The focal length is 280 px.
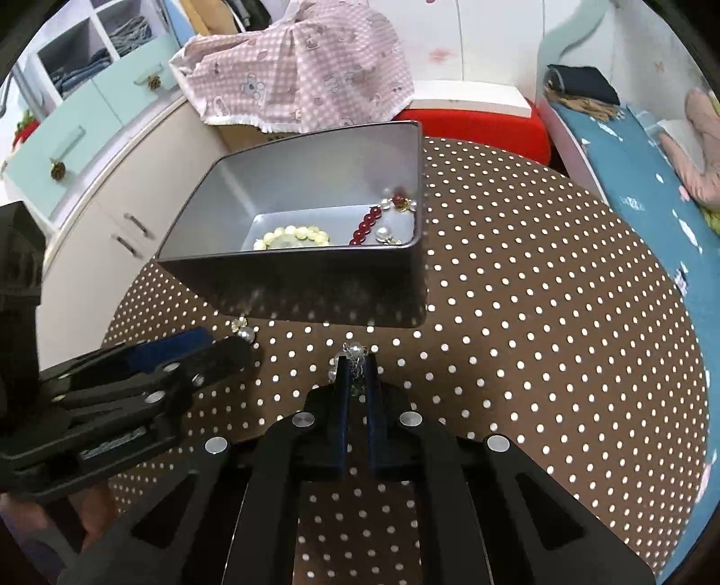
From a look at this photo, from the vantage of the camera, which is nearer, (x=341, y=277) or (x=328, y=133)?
(x=341, y=277)

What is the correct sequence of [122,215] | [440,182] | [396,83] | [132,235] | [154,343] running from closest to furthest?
1. [154,343]
2. [440,182]
3. [122,215]
4. [132,235]
5. [396,83]

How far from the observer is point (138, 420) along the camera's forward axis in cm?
6.3

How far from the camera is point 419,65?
97.0 centimetres

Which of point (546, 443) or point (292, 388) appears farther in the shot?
point (292, 388)

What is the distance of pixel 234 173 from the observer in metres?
0.178

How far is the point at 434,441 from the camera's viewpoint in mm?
69

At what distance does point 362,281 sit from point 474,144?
0.201 meters

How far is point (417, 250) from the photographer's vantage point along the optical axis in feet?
0.307

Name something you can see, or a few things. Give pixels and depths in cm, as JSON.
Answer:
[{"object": "polka-dot desk", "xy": [540, 315], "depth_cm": 13.2}]

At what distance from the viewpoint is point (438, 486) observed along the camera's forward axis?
52 mm

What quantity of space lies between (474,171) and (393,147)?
0.089 m

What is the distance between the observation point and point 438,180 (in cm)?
19.8

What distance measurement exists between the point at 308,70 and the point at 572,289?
2.378ft

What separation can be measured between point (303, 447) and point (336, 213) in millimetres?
167

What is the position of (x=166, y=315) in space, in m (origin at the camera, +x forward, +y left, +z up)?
(0.203, 0.165, -0.014)

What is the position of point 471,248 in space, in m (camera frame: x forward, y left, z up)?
(0.163, -0.073, 0.032)

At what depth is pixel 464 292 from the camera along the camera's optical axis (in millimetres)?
151
